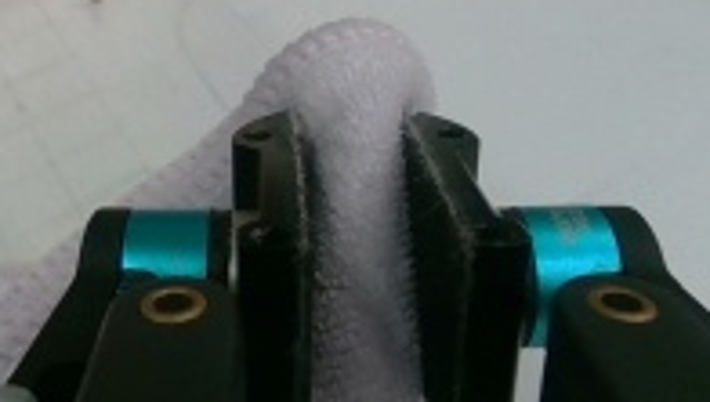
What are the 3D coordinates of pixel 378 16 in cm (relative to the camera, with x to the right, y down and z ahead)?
(0.8, -6.4, 27.1)

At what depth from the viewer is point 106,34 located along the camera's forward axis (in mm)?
267

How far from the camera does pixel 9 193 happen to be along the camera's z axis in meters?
0.231

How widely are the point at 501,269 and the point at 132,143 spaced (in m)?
0.185

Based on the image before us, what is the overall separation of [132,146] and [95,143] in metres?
0.012

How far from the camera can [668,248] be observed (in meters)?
0.224

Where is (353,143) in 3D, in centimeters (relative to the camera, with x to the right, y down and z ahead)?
(0.0, -0.8, 10.3)

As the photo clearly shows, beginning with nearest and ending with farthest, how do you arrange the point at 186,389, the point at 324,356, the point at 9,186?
the point at 186,389 → the point at 324,356 → the point at 9,186

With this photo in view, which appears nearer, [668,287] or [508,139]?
[668,287]

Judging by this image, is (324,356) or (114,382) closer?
(114,382)

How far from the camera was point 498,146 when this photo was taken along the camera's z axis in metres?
0.242

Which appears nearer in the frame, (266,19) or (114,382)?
(114,382)

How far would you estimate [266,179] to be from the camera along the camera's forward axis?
87 millimetres

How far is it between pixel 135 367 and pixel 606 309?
0.040 meters

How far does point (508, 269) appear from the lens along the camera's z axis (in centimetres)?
7.9

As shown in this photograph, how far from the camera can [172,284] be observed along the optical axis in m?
0.070

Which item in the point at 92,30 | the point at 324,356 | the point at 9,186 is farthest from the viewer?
the point at 92,30

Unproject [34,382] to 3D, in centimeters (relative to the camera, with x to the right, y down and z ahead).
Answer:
(-2.8, 1.6, 6.7)

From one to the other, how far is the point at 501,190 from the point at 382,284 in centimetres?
13.9

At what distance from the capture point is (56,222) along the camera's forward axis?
22.6 cm

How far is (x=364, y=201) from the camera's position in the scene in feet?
0.331

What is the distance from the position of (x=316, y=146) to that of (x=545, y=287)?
0.126ft

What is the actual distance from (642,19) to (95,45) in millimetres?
186
